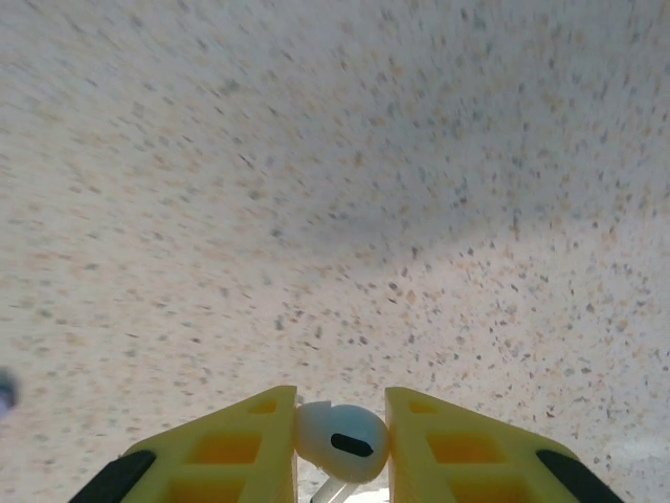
**how far away is the spot at pixel x=16, y=440 from the spot at pixel x=203, y=47
a: 106 mm b: 180 mm**
b

**I want to know how far the spot at pixel x=77, y=327 is from the spot at pixel x=427, y=355.
a: 206 mm b: 144 mm c: 426 mm d: 297 mm**
b

**Depth estimate for the spot at pixel x=622, y=262, please.
a: 87 mm b: 48 mm c: 159 mm**
c

**Give the depth of the spot at pixel x=191, y=231 relative to the camera.
a: 166 mm b: 81 mm c: 116 mm**
a

**depth from camera for the spot at pixel x=77, y=327
a: 117 mm b: 168 mm**
b

**Please tell me the depth of the spot at pixel x=427, y=355 as seen from the camera.
a: 470 mm b: 95 mm c: 276 mm d: 162 mm**
d

**Estimate depth: the spot at pixel x=203, y=47.
a: 164 mm b: 336 mm**
a

**the depth at the spot at pixel x=16, y=440?
a: 170 mm b: 271 mm**
a

